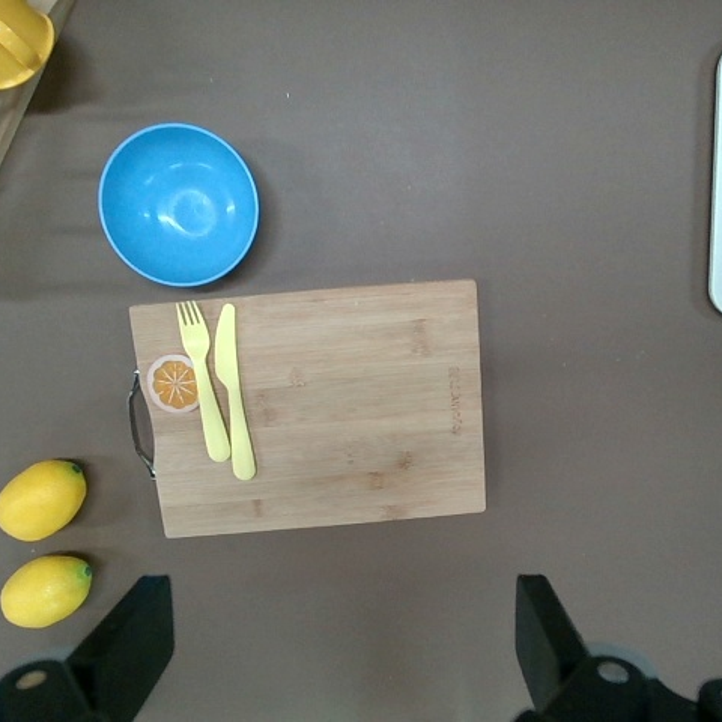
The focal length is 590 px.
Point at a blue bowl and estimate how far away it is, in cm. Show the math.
Location: (179, 205)
Opposite edges: (178, 124), (178, 286)
Apparent size = 286 − 124 = 162 px
True size ≈ 13.6 cm
Depth = focal length × true size / apparent size = 590 × 13.6 / 162 = 49.5 cm
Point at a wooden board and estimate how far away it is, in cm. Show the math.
Location: (333, 406)
Opposite edges: (150, 421), (480, 396)
Apparent size = √((480 − 150)² + (421 − 396)²) = 331 px
True size ≈ 32.4 cm
Depth = focal length × true size / apparent size = 590 × 32.4 / 331 = 57.8 cm
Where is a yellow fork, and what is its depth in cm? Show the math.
Location: (200, 376)
Opposite edges: (188, 302), (220, 460)
Apparent size = √((220 − 188)² + (460 − 302)²) = 161 px
True size ≈ 15.6 cm
Depth = focal length × true size / apparent size = 590 × 15.6 / 161 = 57.2 cm
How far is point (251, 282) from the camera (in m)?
0.559
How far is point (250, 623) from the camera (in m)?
0.624
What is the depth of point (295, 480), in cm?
58.5
